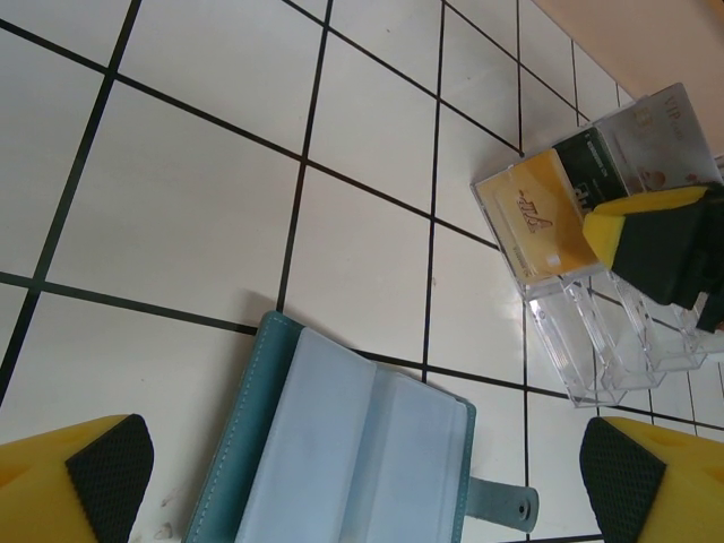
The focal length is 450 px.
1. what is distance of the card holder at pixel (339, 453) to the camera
21 centimeters
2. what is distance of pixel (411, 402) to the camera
25 centimeters
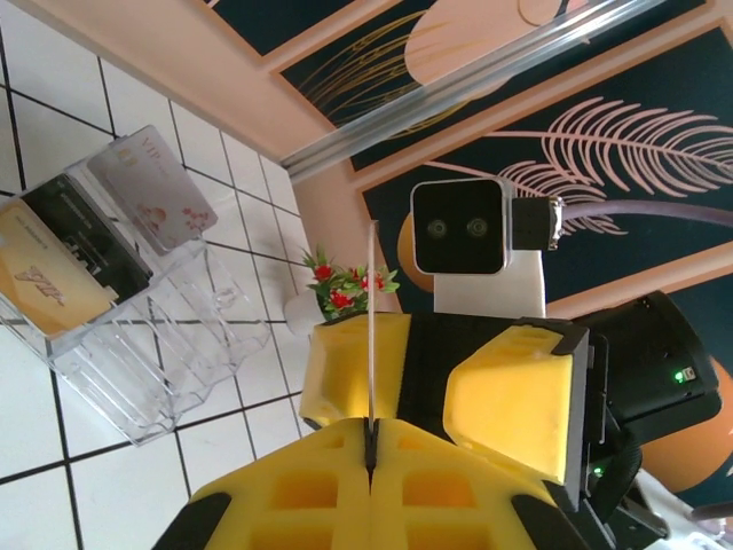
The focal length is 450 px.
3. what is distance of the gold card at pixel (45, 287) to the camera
30 centimeters
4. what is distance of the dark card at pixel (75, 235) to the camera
30 centimeters
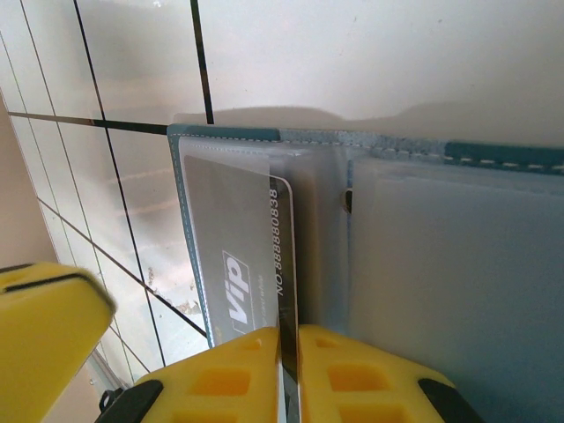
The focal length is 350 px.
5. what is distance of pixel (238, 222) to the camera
9 centimeters
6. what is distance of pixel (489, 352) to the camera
6 centimeters
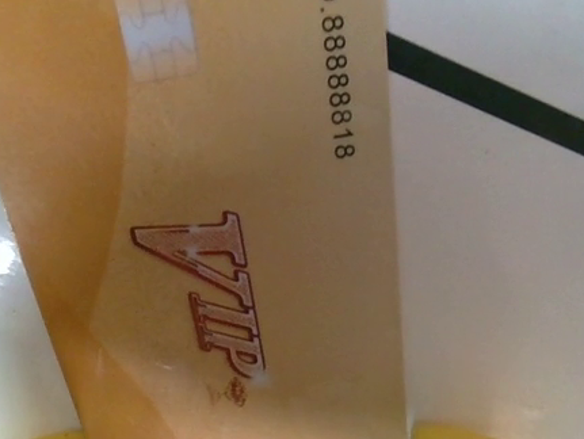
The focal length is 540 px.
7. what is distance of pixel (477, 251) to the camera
8 centimeters
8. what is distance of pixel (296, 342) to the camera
8 centimeters
